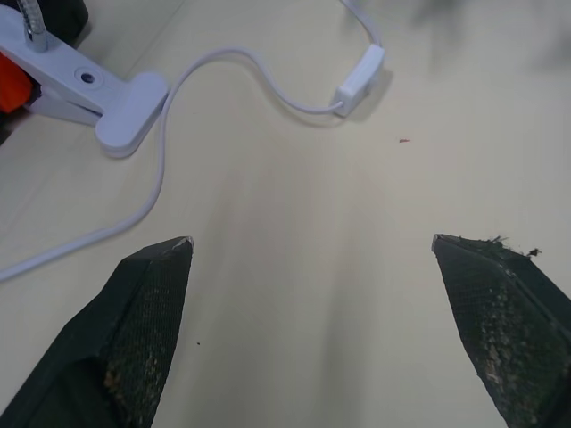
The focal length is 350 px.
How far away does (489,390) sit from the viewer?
0.077 m

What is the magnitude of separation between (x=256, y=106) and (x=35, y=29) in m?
0.152

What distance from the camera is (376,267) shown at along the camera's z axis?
209 millimetres

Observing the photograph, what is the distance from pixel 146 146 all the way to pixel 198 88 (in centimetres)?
6.7

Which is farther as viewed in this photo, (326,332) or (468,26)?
(468,26)

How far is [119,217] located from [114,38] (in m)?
0.180

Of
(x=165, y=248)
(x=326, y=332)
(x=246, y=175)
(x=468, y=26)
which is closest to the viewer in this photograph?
(x=165, y=248)

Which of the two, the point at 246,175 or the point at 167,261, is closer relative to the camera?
the point at 167,261

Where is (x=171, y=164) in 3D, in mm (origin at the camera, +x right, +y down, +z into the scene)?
(-80, -36, 248)

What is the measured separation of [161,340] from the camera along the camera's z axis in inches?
3.05

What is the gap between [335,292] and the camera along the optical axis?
7.96 inches

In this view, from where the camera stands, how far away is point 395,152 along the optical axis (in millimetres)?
249

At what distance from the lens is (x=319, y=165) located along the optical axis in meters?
0.244

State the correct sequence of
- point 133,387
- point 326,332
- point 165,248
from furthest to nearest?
point 326,332
point 165,248
point 133,387

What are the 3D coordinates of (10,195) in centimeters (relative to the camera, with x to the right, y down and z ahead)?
(-18.9, -1.4, 23.8)

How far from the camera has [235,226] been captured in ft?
0.730

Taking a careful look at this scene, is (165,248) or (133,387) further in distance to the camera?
(165,248)

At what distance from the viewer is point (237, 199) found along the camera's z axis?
0.762 ft

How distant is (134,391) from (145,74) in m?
0.268

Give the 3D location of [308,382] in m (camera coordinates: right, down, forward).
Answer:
(0.012, 0.087, 0.180)

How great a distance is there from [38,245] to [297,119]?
19.5 cm

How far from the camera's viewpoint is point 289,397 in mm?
176

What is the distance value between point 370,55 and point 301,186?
0.114 metres
